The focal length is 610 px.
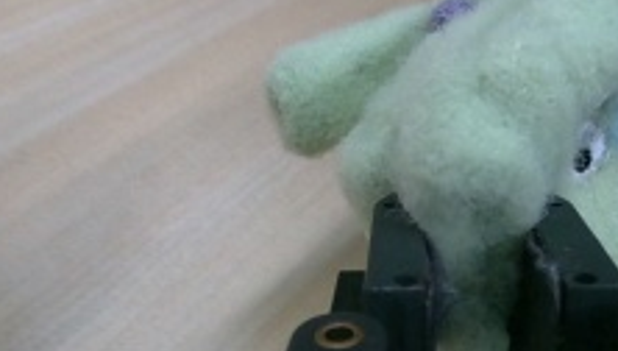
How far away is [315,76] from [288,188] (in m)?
0.085

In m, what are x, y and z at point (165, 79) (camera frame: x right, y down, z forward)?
(-0.043, -0.030, 0.200)

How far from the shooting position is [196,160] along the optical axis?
0.610 feet

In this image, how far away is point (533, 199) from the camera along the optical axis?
75mm

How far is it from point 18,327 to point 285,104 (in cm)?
9.0

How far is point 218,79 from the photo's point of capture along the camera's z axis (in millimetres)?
204

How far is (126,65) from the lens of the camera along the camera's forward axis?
0.653ft

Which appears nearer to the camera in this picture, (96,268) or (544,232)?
(544,232)

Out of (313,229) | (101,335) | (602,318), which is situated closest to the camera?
(602,318)

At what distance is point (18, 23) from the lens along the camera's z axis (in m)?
0.199

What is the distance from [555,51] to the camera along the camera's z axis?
0.076 metres

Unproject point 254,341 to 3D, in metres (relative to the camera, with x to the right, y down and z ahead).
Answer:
(-0.013, 0.043, 0.160)

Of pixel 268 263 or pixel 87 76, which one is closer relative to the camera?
pixel 268 263

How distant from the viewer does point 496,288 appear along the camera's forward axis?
3.13 inches

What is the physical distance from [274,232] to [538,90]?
11.5 cm

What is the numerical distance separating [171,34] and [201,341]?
0.103m

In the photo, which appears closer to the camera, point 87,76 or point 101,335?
point 101,335

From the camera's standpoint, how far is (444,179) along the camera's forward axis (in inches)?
2.87

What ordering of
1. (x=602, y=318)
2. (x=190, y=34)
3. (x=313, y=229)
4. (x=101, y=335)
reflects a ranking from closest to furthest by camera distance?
(x=602, y=318), (x=101, y=335), (x=313, y=229), (x=190, y=34)

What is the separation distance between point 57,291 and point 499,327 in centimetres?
11.6

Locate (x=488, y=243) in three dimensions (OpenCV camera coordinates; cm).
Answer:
(2.4, 0.9, 7.7)

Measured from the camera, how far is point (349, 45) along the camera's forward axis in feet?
0.351
